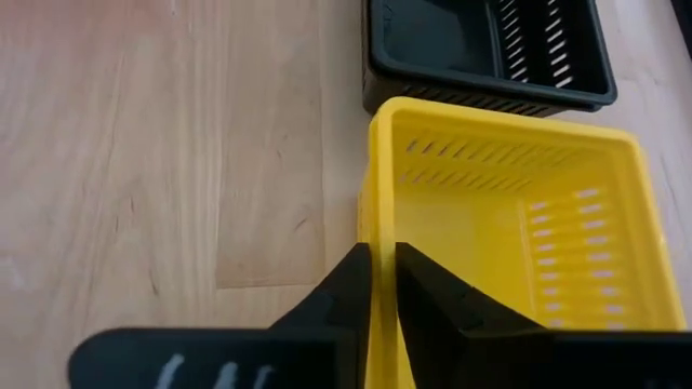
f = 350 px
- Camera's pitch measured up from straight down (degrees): 22°
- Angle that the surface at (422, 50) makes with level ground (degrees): 1°
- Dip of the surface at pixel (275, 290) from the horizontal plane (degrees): 0°
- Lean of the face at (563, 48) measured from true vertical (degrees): 8°
